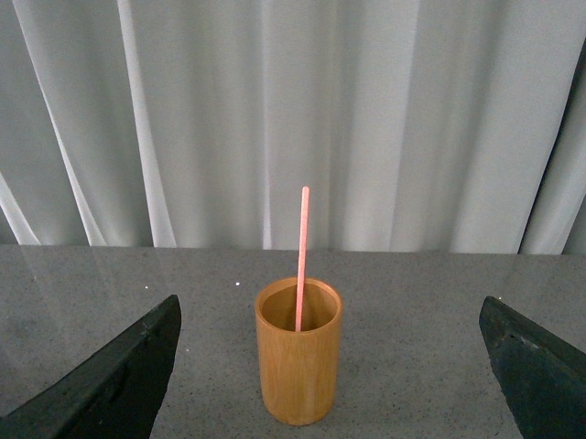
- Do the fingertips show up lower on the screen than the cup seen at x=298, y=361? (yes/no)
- No
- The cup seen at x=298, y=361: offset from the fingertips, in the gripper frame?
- Left 5 mm, down 195 mm, forward 140 mm
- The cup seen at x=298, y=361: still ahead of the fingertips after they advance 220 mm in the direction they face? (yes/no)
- No
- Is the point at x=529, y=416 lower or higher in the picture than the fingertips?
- Lower
